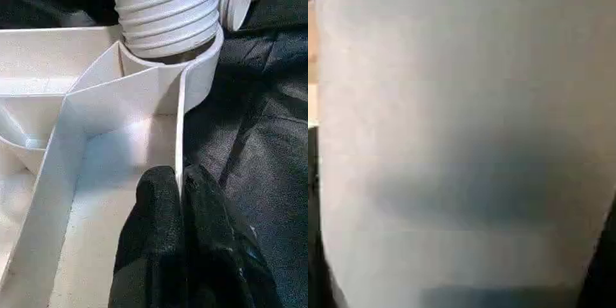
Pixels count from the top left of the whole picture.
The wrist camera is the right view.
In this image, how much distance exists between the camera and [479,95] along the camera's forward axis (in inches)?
1.86

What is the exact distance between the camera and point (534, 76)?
0.047 meters

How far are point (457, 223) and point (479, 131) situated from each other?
0.48 inches

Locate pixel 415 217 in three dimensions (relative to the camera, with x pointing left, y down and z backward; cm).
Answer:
(0.6, 0.7, -5.5)

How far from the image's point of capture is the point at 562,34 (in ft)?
0.149

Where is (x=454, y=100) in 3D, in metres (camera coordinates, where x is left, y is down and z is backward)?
(0.001, -0.006, -0.047)

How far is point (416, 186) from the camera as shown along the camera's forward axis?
5.3 cm

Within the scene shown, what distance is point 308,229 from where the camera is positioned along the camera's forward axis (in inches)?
2.65

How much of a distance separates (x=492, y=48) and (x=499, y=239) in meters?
0.024

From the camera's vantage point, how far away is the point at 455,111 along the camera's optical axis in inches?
1.90

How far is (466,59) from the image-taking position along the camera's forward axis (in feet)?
0.148

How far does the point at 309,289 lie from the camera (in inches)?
2.62

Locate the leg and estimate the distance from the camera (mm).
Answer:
[491, 73], 46 mm
